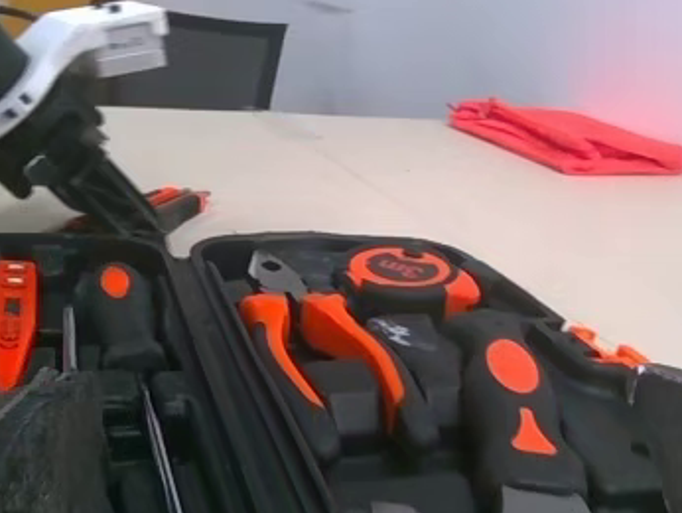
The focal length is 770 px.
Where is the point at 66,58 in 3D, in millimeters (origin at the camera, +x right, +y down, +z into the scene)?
(-121, -87, 342)

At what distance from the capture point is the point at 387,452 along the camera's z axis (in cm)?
23.8

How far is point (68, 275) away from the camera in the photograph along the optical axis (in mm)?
315

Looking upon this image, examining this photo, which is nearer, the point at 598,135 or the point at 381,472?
the point at 381,472

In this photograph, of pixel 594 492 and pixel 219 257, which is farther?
pixel 219 257

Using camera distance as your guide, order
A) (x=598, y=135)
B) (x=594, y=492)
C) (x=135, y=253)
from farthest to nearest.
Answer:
(x=598, y=135) > (x=135, y=253) > (x=594, y=492)

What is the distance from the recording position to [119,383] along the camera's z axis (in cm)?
23.9

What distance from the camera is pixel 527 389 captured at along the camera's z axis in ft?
0.847

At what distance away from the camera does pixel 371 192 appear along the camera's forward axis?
58.1cm

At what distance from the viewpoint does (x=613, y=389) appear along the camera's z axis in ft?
0.908

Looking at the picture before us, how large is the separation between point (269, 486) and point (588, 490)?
0.092 metres

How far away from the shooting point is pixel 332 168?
0.634m

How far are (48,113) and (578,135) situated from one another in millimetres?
573

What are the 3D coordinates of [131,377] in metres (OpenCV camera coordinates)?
(-0.067, 0.038, 0.243)

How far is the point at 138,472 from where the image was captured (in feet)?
0.708

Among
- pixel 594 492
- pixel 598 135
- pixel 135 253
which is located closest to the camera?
pixel 594 492

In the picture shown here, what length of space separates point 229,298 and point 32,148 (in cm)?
13.0

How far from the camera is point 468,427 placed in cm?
24.7

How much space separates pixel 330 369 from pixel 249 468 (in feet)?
0.229

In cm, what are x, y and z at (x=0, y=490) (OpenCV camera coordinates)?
(-3.0, 2.0, 6.6)

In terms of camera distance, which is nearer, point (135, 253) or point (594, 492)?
point (594, 492)

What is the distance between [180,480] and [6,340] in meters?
0.088
